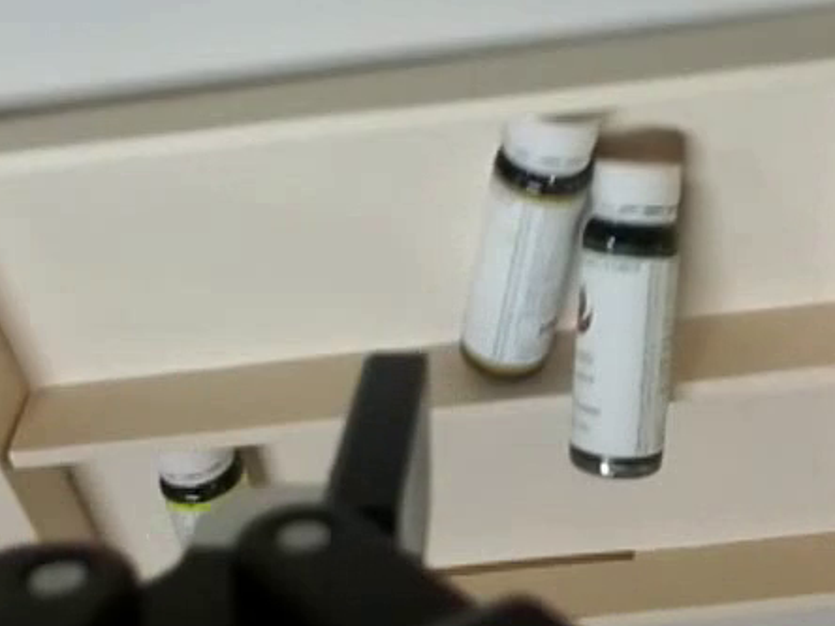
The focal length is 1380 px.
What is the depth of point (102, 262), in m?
0.362
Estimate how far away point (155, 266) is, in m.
0.363
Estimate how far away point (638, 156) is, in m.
0.331
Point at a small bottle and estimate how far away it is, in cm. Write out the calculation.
Pixel: (546, 141)
Endpoints: (481, 236), (572, 253)
Size in the image = √((572 - 481)² + (253 - 236)²) = 93 px
Real size ≈ 2.2 cm
Distance from the camera = focal length · real size / size in the image = 1380 · 2.2 / 93 = 32.6 cm
